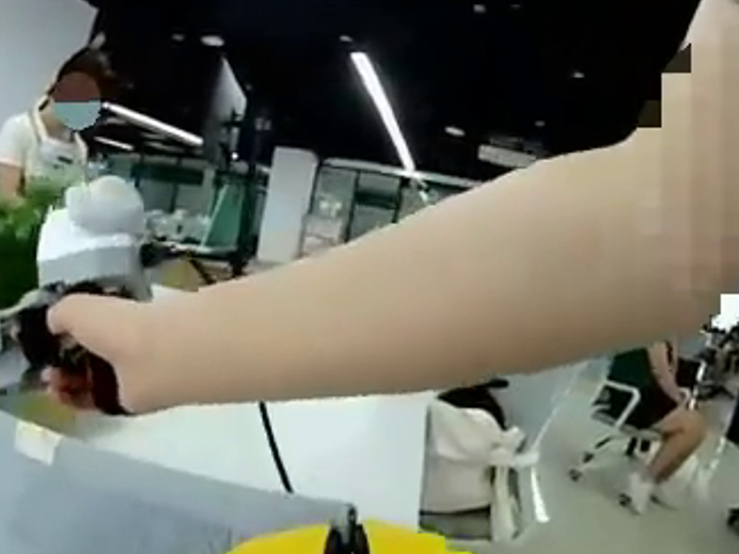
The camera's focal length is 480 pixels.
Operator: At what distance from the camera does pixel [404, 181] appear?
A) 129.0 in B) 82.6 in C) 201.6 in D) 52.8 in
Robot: C
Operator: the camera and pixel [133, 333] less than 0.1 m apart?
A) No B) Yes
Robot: A
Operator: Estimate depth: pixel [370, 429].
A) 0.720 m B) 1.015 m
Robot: A
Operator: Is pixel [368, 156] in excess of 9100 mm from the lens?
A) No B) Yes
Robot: A
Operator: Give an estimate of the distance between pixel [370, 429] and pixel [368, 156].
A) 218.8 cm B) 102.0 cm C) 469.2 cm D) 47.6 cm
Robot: C
